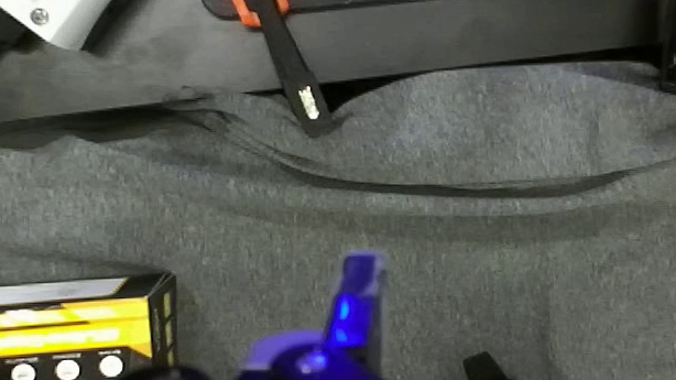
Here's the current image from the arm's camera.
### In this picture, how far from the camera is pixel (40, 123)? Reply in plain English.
It's roughly 19.1 in from the lens.

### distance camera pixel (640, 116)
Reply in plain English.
Looks like 18.1 in.

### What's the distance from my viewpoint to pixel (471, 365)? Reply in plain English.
It's 18.4 in away.

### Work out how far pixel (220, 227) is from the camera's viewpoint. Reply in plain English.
Its depth is about 18.9 in.

